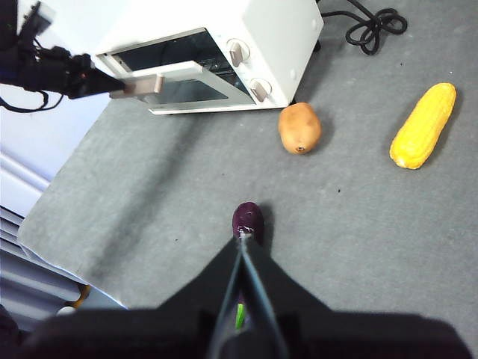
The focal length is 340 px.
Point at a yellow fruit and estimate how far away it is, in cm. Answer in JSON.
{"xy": [414, 142], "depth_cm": 40.5}
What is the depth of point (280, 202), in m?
0.503
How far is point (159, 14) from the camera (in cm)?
57.1
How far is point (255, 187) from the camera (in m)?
0.541
